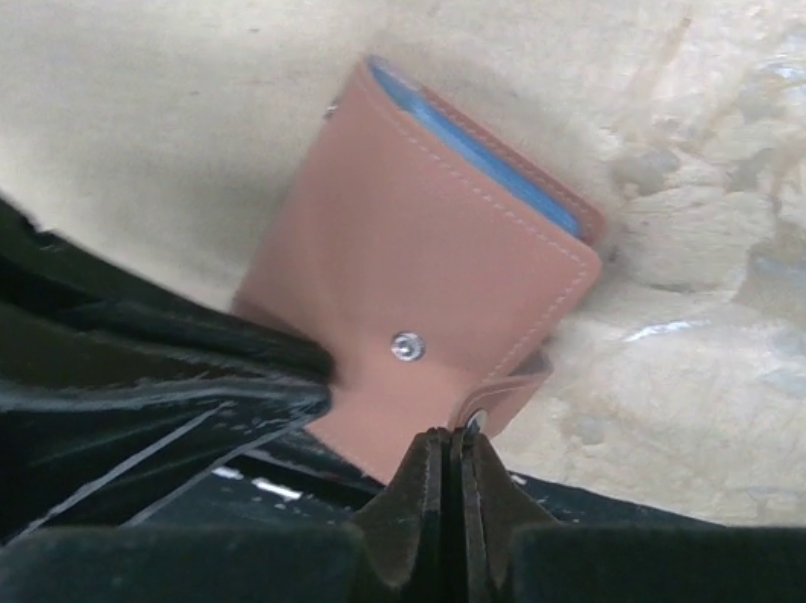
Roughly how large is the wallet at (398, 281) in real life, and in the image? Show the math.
Physical span ≈ 8.4 cm
Endpoints: (282, 204), (544, 379)
Span in pixels = √((544 - 282)² + (379 - 204)²) = 315 px
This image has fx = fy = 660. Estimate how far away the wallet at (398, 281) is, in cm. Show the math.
Depth = focal length × physical span / span in pixels = 660 × 8.4 / 315 = 17.6 cm
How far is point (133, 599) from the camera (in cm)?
3.1
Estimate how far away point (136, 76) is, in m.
0.19
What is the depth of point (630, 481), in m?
0.20
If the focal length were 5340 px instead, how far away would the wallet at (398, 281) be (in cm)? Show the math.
Depth = focal length × physical span / span in pixels = 5340 × 8.4 / 315 = 142.4 cm
